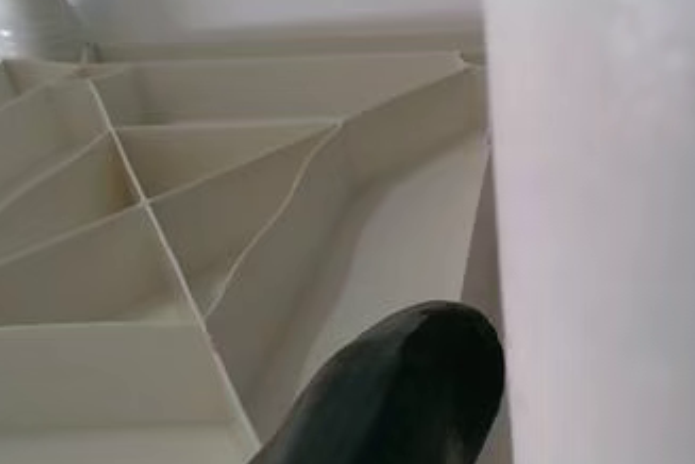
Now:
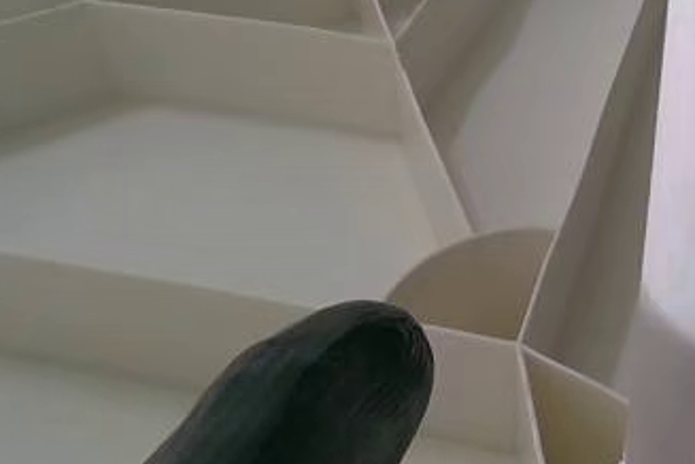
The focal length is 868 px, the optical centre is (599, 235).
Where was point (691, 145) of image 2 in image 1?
moved
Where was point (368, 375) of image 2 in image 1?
on the gripper
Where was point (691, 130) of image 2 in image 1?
moved
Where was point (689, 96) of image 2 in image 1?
moved
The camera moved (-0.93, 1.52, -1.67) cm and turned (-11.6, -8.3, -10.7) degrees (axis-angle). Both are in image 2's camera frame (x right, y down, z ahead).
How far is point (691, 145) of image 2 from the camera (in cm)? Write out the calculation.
Same point in image 1: it moved, so can't triangulate
Estimated depth ~ 6.3 cm
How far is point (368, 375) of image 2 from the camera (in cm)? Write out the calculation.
Same point in image 1: it moves with the camera, so can't triangulate
Estimated depth ~ 8.1 cm
